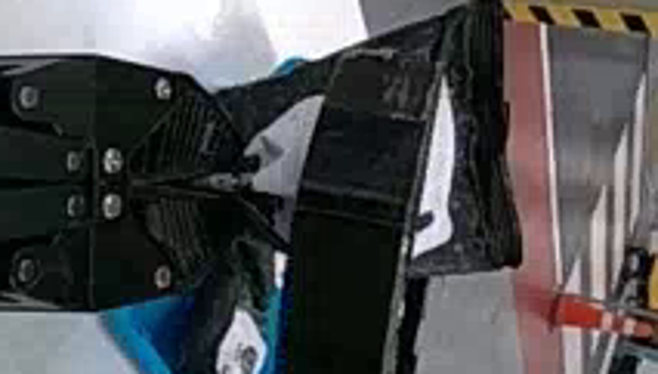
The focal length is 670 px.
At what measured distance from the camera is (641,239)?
23.582ft

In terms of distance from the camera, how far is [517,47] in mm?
3258

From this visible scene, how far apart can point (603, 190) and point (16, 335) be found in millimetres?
5701

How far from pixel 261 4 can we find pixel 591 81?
450.1 centimetres

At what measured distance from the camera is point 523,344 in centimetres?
440.5

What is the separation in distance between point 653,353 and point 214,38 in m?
7.607

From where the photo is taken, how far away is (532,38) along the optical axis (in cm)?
344.4

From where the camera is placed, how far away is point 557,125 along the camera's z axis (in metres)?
4.054

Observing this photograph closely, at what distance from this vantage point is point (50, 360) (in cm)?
45.6

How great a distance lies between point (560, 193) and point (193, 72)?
4.188 meters

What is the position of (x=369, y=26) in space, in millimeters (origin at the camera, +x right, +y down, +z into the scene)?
(134, -511, 2133)

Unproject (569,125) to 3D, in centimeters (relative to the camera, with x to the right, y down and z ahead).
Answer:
(161.1, -41.6, 427.8)

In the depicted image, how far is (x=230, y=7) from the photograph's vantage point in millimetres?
550

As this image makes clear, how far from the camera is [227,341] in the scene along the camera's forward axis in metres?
0.541
